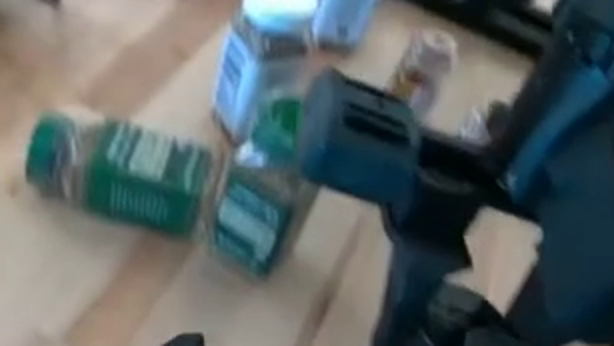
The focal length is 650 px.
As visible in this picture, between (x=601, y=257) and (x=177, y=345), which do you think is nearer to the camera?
(x=177, y=345)

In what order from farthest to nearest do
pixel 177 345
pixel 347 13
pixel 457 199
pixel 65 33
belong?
pixel 347 13 → pixel 65 33 → pixel 457 199 → pixel 177 345

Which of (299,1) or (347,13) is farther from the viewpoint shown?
(347,13)

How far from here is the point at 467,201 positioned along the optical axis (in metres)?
0.21

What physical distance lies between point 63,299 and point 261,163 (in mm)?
131

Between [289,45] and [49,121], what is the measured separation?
0.488ft

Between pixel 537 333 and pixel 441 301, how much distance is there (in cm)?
3.7

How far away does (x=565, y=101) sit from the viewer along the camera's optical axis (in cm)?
19.8

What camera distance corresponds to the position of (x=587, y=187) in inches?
7.41

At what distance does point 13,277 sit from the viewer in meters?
0.34

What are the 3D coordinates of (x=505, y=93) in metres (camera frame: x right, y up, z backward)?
(0.177, 0.070, -0.607)

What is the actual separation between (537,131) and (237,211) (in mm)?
182

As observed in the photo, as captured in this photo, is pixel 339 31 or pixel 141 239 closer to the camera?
pixel 141 239

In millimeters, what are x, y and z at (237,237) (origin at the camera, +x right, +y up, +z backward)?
(-40, -36, -360)

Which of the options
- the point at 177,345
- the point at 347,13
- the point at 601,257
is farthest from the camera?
the point at 347,13

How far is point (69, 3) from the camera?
1.700 feet

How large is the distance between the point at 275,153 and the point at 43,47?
252 millimetres

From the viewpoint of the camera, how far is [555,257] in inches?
7.50

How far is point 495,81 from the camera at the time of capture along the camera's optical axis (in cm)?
61.6

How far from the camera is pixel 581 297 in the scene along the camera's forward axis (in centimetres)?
17.7

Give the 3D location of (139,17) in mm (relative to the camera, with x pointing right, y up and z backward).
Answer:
(-137, 125, -532)

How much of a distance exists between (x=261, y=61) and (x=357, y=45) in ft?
0.67

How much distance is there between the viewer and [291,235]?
357 mm
